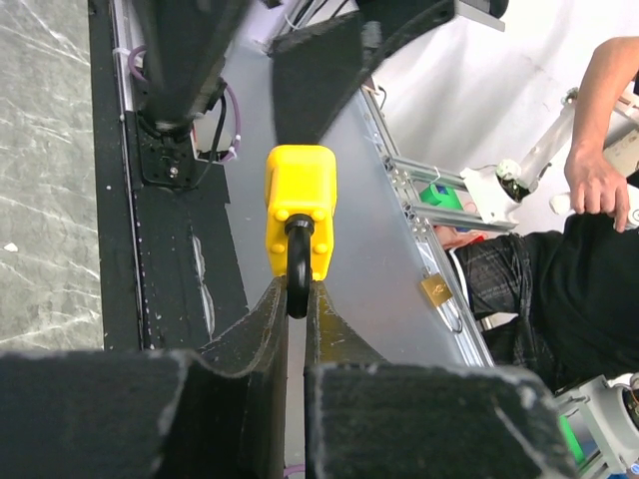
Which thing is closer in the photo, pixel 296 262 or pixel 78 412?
pixel 78 412

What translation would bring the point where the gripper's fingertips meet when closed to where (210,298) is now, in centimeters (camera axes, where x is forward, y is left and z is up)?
(29.4, 11.7, -4.7)

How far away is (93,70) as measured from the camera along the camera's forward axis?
51.5cm

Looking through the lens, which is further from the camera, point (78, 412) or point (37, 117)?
point (37, 117)

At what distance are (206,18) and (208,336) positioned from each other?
0.360 m

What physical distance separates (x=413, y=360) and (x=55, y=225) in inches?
19.45

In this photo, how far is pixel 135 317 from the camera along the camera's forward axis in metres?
0.394

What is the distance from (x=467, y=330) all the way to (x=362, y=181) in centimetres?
33.4

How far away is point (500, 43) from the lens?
1127 millimetres

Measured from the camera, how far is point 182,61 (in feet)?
0.391

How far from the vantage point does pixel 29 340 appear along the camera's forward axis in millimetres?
333

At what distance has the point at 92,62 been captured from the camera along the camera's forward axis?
1.708 feet

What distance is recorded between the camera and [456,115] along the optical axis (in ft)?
4.525

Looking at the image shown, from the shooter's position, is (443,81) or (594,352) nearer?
(594,352)

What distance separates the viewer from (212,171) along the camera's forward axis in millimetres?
539

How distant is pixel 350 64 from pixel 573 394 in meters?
0.823

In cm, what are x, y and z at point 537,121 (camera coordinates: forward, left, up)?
(155.3, -88.0, 48.4)

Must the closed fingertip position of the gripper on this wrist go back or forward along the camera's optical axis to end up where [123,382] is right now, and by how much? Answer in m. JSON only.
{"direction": "back", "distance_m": 0.117}

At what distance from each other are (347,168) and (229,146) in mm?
247

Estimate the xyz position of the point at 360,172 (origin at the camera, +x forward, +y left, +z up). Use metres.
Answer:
(0.759, -0.083, 0.136)

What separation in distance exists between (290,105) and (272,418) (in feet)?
0.578

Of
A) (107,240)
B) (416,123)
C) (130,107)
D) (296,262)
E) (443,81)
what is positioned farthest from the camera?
(416,123)

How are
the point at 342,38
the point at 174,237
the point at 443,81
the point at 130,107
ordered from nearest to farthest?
1. the point at 342,38
2. the point at 174,237
3. the point at 130,107
4. the point at 443,81

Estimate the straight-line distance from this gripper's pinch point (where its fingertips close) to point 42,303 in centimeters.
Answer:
32.0

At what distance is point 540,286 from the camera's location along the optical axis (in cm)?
87.1

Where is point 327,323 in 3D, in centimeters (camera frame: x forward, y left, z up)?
(9.7, -0.2, -2.0)

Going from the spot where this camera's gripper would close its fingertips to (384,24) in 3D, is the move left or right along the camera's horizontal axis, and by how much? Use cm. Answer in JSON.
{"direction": "right", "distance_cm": 3.9}
